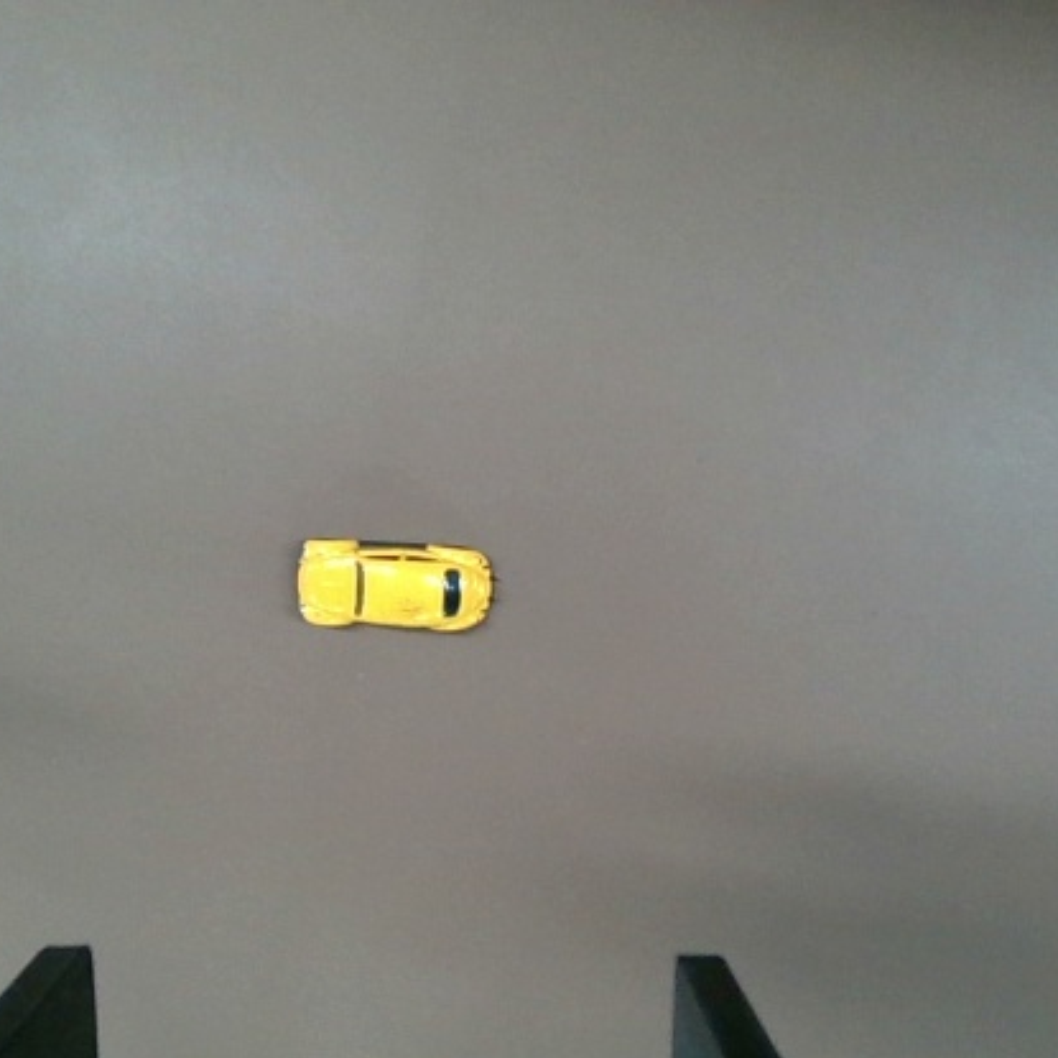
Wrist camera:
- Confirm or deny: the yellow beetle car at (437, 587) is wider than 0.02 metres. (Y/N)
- Y.
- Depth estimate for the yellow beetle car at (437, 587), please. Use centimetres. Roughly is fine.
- Its depth is about 52 centimetres.
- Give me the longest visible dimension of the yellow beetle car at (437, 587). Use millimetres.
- It's 105 millimetres long.
